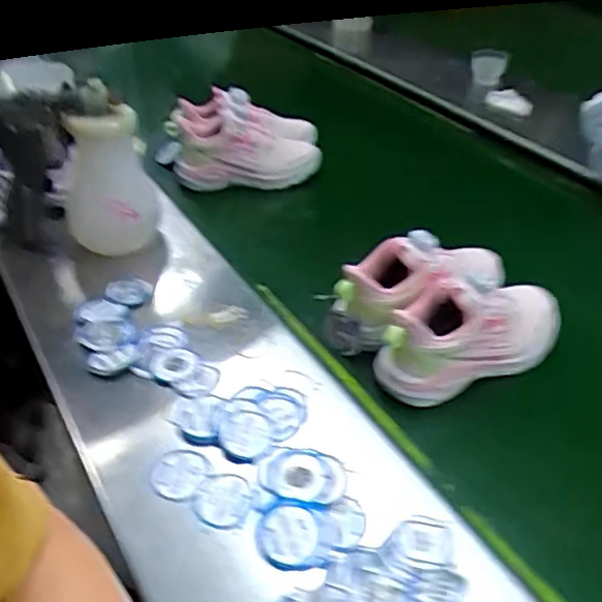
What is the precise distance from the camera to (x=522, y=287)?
2.202 ft

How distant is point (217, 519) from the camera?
1.610ft

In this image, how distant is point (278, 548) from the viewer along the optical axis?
0.47 metres

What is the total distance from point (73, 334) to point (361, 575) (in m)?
0.36

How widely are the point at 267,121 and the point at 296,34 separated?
369mm

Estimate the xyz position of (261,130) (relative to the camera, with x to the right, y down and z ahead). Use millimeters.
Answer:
(-57, -245, 895)

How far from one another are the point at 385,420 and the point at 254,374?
13.1cm

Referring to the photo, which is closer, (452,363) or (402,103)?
(452,363)

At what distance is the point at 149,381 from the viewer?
592mm

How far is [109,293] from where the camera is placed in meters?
0.69

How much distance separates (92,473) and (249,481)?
13.0cm

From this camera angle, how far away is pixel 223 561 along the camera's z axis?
462 millimetres

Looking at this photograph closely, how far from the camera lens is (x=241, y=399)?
0.57 meters

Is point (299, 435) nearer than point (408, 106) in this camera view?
Yes

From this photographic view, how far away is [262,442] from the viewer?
545 mm

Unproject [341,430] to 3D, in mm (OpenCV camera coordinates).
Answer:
(37, 117, 562)

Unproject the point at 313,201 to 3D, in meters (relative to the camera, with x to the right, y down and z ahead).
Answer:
(0.018, -0.137, 0.855)

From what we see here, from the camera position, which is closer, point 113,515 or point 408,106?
point 113,515

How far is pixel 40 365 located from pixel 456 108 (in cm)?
75.0

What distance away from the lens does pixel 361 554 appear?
47.0 centimetres

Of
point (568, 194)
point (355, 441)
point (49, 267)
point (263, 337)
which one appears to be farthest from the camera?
point (568, 194)

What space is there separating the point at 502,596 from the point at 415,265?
316mm

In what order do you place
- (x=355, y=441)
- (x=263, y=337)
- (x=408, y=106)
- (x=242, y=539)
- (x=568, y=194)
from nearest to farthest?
(x=242, y=539)
(x=355, y=441)
(x=263, y=337)
(x=568, y=194)
(x=408, y=106)
